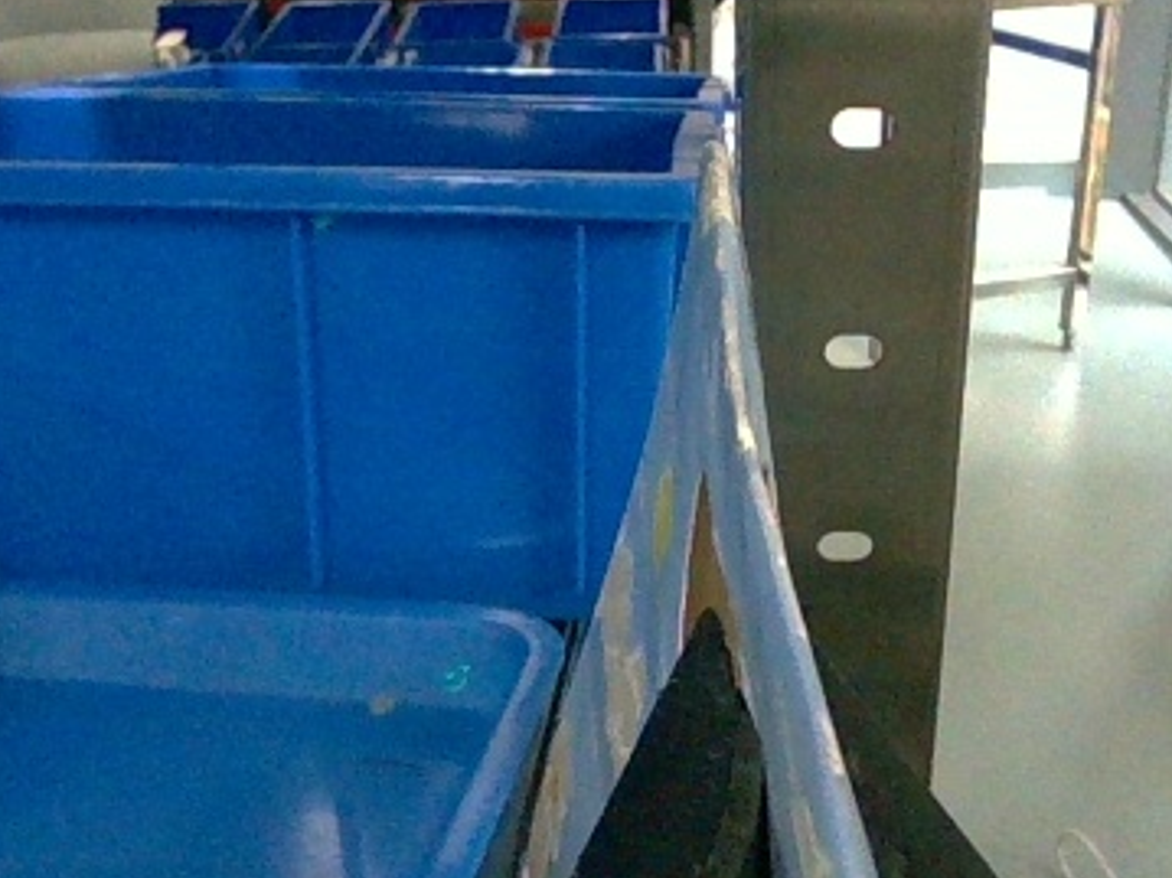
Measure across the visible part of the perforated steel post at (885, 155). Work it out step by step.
Real span ≈ 4.8 cm
Edge pixels: (739, 155), (981, 155)
Span in pixels = 981 − 739 = 242 px
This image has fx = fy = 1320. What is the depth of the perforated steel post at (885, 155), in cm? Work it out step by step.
Distance = focal length × real span / span in pixels = 1320 × 4.8 / 242 = 26.2 cm
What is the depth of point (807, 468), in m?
0.292
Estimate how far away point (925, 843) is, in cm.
7.3
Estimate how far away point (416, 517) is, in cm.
48.1
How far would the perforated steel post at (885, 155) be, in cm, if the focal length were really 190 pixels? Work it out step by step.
Distance = focal length × real span / span in pixels = 190 × 4.8 / 242 = 3.8 cm
